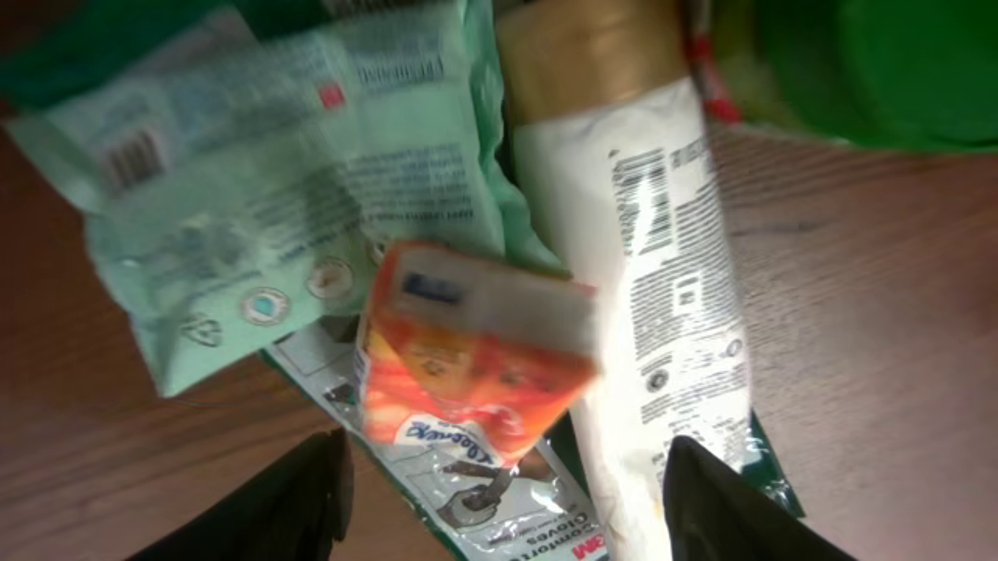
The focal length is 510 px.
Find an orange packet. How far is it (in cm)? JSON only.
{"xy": [476, 340], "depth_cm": 11.1}
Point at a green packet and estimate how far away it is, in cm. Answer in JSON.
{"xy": [247, 165], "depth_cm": 12.1}
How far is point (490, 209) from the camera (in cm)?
12.2
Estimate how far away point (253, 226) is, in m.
0.125
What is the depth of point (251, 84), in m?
0.119
